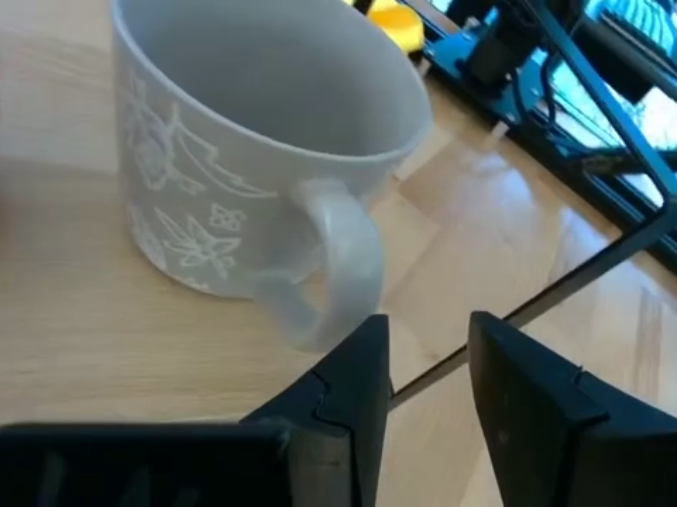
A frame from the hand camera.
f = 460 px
Question: Could you check which is nearer to the camera, the point at (209, 417) or the point at (619, 324)?
Answer: The point at (209, 417).

Question: Is the point at (61, 23) less than 55 centimeters out from the lens?
Answer: Yes.

Question: Relative to the point at (122, 349), how far back does the point at (473, 173) sit? In centimeters, please. A rough figure will do.
Answer: 25 centimeters.

